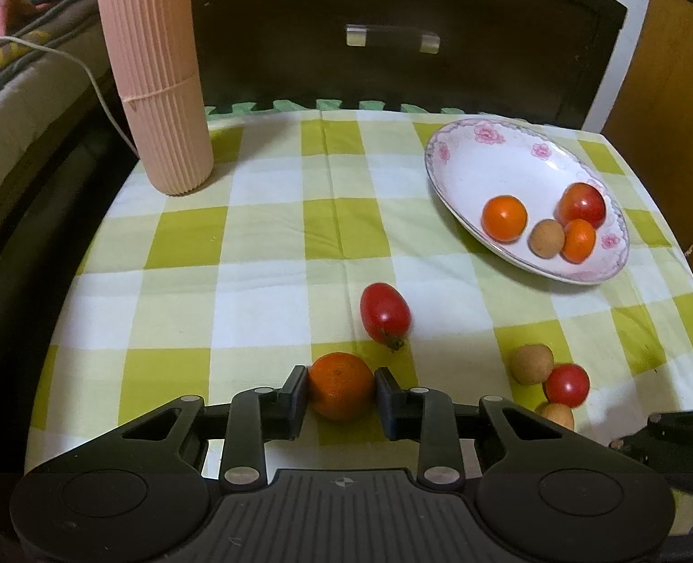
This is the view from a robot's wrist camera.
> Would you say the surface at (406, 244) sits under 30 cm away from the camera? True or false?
True.
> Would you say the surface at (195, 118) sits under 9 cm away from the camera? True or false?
False.
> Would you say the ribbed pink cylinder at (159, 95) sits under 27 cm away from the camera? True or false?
True.
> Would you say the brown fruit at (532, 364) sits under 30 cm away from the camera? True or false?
True.
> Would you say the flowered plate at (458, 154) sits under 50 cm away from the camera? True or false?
True.
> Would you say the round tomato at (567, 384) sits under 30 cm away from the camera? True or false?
True.
